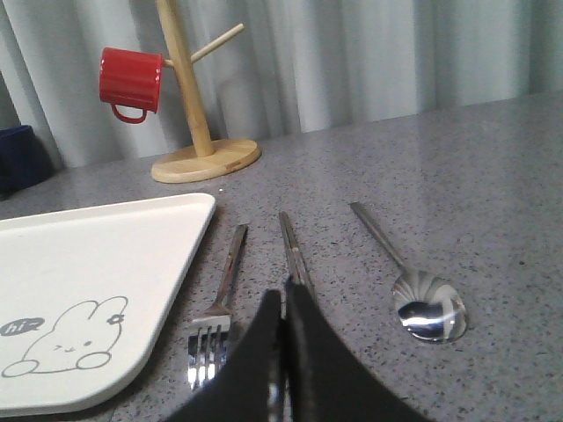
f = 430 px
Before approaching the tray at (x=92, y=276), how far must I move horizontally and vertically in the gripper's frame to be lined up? Go 15.4 centimeters to the left and 10.9 centimeters down.
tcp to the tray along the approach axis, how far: Around 20.9 centimeters to go.
